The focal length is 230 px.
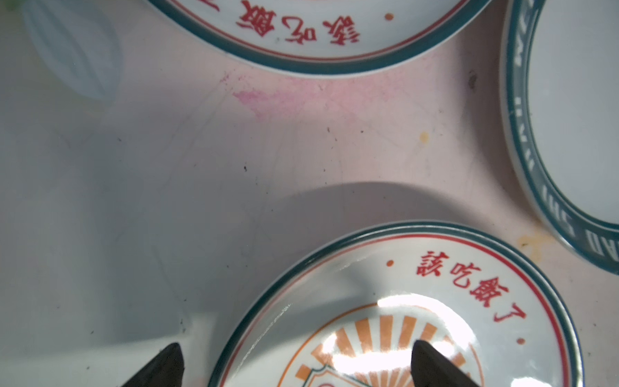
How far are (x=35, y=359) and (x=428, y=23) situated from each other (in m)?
0.21

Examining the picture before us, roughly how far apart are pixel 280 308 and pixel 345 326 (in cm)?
3.3

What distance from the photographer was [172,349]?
83 mm

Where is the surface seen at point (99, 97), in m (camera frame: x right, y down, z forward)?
(-0.084, -0.036, 0.092)

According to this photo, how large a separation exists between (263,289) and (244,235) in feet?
0.08

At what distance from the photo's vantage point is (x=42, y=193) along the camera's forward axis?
9.0 cm

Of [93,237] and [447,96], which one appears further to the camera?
[447,96]

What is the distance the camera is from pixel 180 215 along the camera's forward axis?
0.10 m

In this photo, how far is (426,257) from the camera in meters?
0.11

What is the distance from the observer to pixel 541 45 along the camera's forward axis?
0.12m

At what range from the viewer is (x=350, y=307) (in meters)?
0.11

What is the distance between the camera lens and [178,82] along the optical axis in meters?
0.10

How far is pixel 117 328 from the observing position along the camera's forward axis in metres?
0.10

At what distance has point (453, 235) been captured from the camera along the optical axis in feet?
0.35

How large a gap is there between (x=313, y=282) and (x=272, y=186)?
0.05 m

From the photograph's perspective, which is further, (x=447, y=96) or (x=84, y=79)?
(x=447, y=96)

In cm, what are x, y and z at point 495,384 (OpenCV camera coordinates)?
(9.8, 9.5, 12.2)

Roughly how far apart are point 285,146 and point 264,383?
0.344 feet

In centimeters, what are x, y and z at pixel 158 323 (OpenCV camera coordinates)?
(-6.9, 5.5, 9.8)

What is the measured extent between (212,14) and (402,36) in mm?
74
